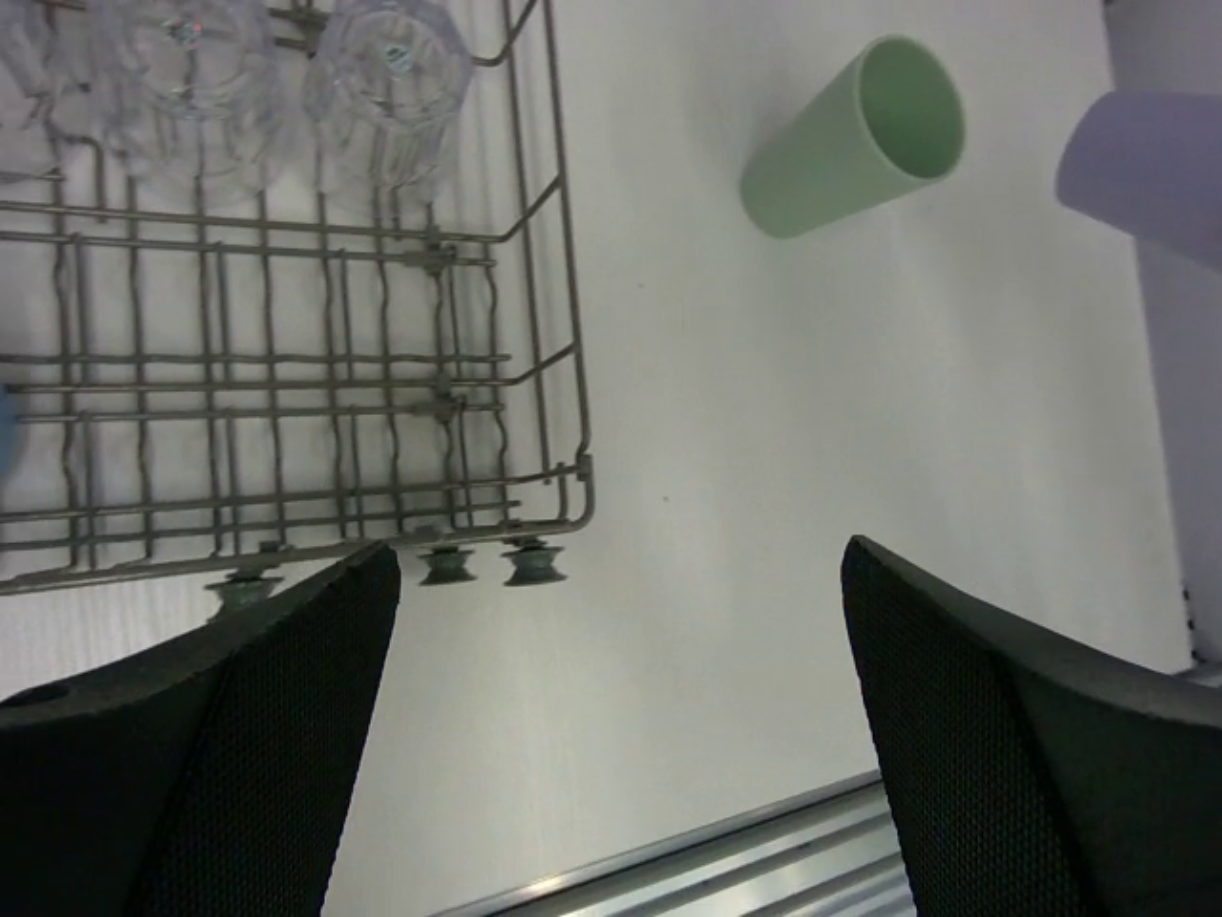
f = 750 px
Splitting the image down the middle and listing items per half, on which half's list, right or left, does the pale green cup seen at (909, 106) not appear?
(a) left (b) right
=> a
If the pale green cup seen at (909, 106) and the lavender plastic cup seen at (1138, 170) were packed into a tray keeping their left-to-right order from the photo, which end would the pale green cup seen at (909, 106) go in, left or right?
(a) left (b) right
=> a
